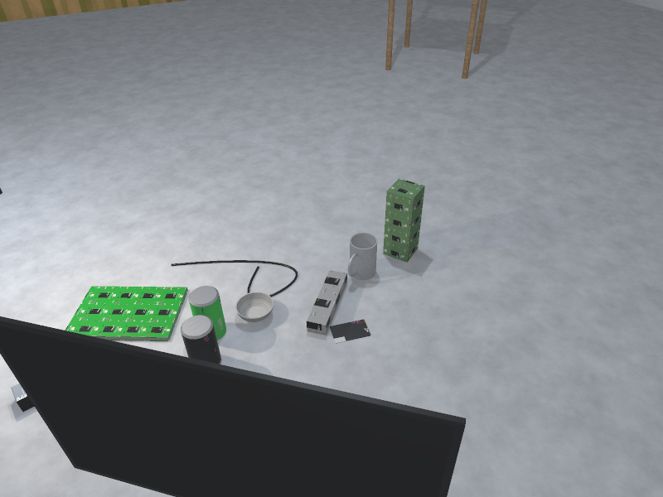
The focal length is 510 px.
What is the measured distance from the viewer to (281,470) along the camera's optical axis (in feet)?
2.142

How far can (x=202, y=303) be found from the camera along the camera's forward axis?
43.02 inches

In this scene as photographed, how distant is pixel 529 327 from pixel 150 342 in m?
0.882

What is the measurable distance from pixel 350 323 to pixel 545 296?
496 millimetres

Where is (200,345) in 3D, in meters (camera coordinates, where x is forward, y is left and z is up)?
(1.033, 0.268, -0.197)

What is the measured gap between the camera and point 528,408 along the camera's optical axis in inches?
39.98

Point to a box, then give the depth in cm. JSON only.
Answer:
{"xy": [403, 219], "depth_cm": 129.9}

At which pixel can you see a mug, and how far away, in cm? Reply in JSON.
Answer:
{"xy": [362, 258], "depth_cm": 127.7}

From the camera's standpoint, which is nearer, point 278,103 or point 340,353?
point 340,353

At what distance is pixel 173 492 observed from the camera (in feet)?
2.605

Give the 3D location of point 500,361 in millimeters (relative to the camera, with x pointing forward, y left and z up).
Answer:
(1109, -369, -247)

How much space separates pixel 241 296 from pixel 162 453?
54.7 cm

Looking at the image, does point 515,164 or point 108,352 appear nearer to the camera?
point 108,352

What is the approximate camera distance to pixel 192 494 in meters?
0.780

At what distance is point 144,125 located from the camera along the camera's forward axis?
2.088 m

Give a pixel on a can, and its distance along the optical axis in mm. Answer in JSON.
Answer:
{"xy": [208, 307], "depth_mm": 1098}

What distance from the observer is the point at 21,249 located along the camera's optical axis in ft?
4.759

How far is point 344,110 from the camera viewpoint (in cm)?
216.9

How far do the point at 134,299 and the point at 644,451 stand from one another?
1.145 m

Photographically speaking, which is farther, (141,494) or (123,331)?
(123,331)
